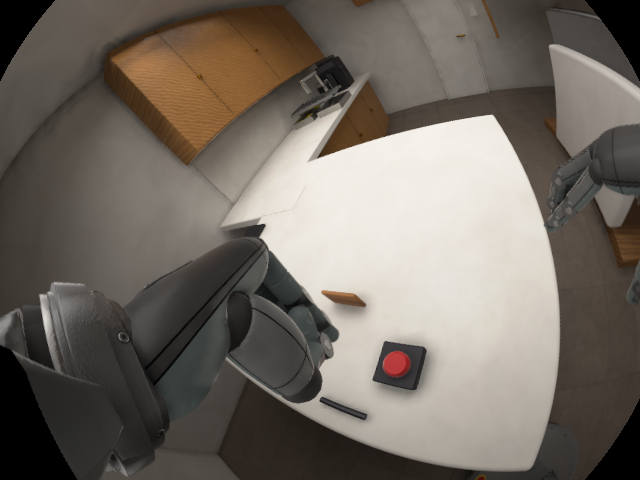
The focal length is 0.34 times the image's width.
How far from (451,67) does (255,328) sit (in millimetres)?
3894

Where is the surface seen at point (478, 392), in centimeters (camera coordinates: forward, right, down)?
(25.2, 29.7, 28.5)

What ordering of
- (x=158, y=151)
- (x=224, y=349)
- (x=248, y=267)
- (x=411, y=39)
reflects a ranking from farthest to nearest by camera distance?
1. (x=411, y=39)
2. (x=158, y=151)
3. (x=248, y=267)
4. (x=224, y=349)

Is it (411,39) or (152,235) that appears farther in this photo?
(411,39)

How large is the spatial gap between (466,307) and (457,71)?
12.074ft

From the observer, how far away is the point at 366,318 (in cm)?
50.1

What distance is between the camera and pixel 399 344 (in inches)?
14.93

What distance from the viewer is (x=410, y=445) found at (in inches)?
10.01

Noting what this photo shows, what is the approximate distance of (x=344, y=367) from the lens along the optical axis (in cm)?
44.9

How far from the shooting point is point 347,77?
7.528 ft

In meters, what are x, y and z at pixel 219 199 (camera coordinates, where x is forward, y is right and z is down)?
(1.639, -0.836, -0.337)

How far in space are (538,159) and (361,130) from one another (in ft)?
6.48

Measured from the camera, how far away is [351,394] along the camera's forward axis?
0.40 meters

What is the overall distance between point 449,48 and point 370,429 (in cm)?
396.8

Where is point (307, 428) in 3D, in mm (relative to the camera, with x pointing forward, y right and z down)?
(1116, -89, 1339)

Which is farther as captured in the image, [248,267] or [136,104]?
[136,104]

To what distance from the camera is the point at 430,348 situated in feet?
1.21

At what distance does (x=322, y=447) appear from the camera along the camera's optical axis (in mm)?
969

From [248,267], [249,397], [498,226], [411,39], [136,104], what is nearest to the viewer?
[248,267]

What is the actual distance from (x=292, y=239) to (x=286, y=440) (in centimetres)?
152.9

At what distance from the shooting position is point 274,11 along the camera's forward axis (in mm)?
1626

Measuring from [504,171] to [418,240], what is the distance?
380 mm

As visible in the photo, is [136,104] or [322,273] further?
[136,104]
